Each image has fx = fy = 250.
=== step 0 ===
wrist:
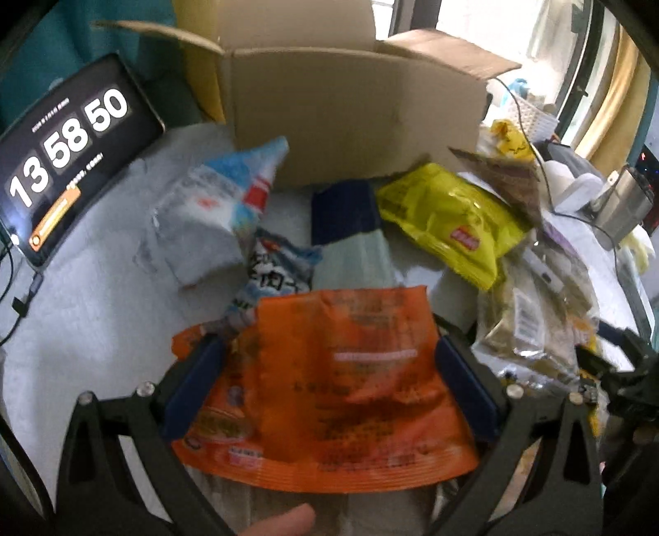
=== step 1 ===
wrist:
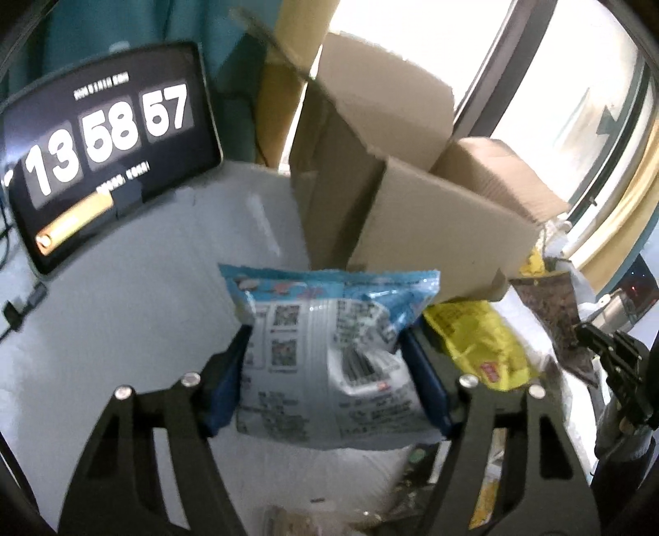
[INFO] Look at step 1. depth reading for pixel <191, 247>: 20.8 cm
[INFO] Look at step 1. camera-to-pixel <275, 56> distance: 23.0 cm
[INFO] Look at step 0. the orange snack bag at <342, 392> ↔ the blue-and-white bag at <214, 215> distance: 10.5 cm
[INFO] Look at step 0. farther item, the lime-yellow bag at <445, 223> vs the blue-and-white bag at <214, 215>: The lime-yellow bag
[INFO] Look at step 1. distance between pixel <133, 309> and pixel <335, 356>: 16.7 cm
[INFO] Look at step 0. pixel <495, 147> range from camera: 28.0 cm
